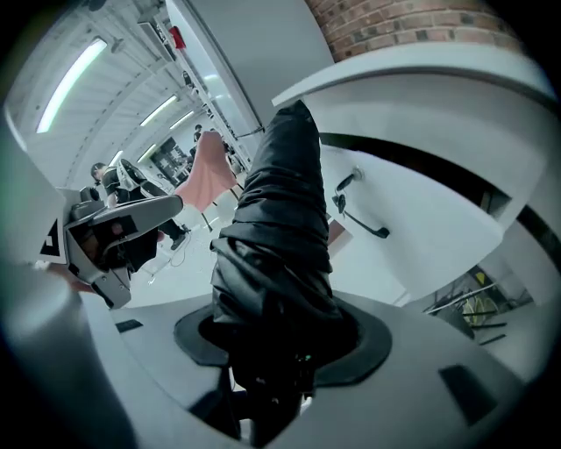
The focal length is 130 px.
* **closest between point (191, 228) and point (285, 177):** Point (285, 177)
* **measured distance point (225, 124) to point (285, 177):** 105.3cm
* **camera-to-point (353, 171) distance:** 14.8cm
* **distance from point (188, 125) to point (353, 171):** 622.2cm
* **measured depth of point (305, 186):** 9.5cm
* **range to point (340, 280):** 37.4cm
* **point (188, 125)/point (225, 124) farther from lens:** Point (188, 125)
